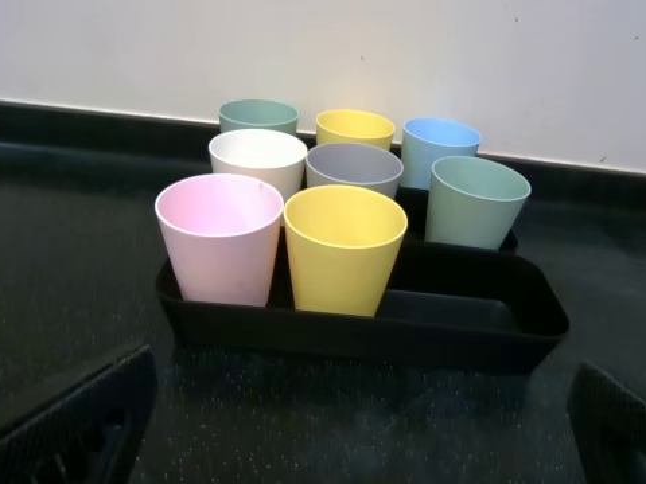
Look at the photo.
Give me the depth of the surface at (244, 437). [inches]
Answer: 9.3
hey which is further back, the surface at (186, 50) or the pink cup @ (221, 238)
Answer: surface at (186, 50)
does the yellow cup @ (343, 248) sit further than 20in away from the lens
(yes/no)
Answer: No
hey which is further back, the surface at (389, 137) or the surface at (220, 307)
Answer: surface at (389, 137)
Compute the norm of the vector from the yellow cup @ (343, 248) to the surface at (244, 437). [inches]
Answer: 4.5
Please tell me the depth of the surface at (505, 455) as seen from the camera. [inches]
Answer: 9.3
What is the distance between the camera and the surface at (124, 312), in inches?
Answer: 12.1
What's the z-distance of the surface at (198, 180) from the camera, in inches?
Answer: 11.0
